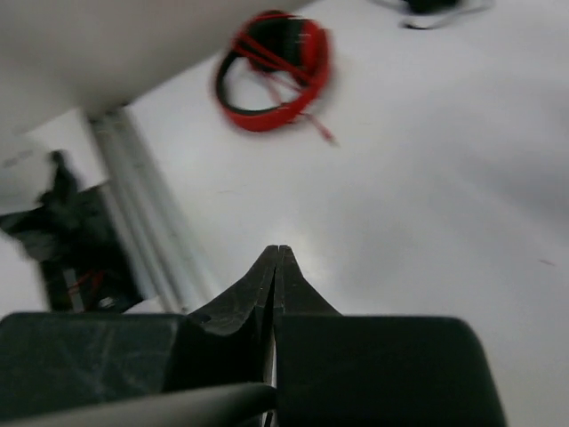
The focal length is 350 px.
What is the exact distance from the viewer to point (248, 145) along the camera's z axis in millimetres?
492

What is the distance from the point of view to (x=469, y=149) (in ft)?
1.398

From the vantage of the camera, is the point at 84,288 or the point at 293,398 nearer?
the point at 293,398

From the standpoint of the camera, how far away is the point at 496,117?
1.451 ft

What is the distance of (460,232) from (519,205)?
7.4 cm

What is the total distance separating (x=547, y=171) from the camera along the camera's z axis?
1.296 ft

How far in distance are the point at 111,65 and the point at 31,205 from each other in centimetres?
36.2

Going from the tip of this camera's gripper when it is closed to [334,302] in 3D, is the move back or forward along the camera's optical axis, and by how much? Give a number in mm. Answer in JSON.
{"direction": "forward", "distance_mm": 217}

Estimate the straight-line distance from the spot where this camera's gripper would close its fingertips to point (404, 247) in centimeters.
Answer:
26.6

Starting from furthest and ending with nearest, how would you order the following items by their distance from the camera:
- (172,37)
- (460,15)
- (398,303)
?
(172,37) → (460,15) → (398,303)

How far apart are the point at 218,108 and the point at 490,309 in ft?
1.464

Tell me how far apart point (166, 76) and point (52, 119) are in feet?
0.679

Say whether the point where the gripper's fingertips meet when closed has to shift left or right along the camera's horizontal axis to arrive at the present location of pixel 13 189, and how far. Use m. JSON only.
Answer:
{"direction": "left", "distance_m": 0.237}

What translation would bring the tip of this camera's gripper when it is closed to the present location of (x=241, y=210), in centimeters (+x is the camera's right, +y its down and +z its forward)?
(-5.9, -2.0, 29.3)

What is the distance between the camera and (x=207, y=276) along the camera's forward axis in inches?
16.02

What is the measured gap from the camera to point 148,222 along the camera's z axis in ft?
1.520

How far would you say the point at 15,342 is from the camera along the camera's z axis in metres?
0.032

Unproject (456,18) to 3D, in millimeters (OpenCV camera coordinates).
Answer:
(259, -305, 545)

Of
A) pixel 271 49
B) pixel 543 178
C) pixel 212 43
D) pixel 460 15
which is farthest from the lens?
pixel 212 43

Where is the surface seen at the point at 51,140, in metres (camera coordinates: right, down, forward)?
(-0.392, -0.115, 0.560)

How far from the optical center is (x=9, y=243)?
0.478 meters

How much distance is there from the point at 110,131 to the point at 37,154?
251 mm

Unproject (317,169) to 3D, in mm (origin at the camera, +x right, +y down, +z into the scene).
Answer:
(33, -54, 452)

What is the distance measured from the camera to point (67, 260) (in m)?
0.399

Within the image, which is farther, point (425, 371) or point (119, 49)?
point (119, 49)

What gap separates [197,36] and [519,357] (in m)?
0.658

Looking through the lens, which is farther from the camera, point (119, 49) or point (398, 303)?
point (119, 49)
